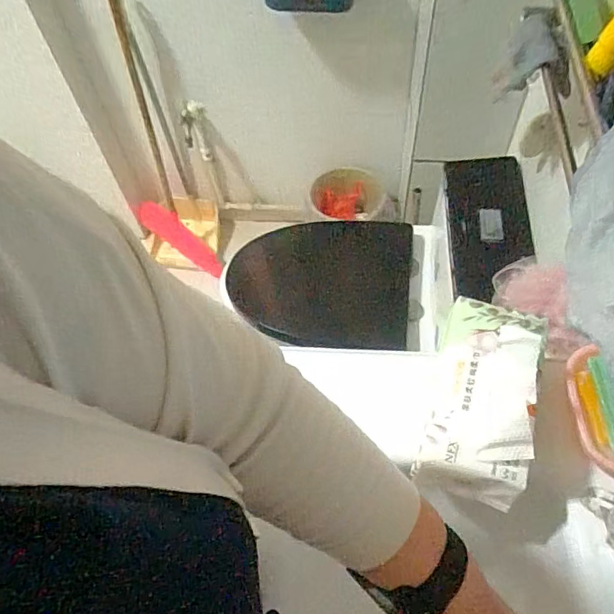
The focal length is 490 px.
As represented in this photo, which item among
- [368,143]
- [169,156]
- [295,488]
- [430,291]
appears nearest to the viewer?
[295,488]

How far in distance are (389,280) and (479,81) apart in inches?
22.20

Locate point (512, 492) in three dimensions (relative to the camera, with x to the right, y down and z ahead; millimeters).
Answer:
(205, 184, 444)

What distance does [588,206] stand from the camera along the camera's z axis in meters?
0.397

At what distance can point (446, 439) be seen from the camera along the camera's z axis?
0.455 meters

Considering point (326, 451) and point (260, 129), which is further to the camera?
point (260, 129)

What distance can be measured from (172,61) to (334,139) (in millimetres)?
589

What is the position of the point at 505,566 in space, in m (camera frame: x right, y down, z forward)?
(0.234, 0.306, 0.517)

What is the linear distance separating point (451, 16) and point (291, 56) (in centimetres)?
49.5

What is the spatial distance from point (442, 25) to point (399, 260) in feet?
1.834

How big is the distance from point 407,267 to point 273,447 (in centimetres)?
100.3

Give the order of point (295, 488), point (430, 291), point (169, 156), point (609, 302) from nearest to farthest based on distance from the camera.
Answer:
point (295, 488) < point (609, 302) < point (430, 291) < point (169, 156)

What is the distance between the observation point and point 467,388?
0.480 m

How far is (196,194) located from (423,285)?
130.5 cm

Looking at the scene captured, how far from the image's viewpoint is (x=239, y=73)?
5.624 feet

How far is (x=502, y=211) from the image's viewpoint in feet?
3.419

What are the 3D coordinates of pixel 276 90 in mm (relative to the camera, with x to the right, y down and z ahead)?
(-83, -673, 1678)

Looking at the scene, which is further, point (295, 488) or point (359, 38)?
point (359, 38)

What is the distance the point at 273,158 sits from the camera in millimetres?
1874

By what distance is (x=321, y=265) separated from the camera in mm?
1284

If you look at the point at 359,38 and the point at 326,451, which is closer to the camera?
the point at 326,451

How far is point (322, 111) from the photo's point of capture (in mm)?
1648

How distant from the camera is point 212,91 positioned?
70.46 inches
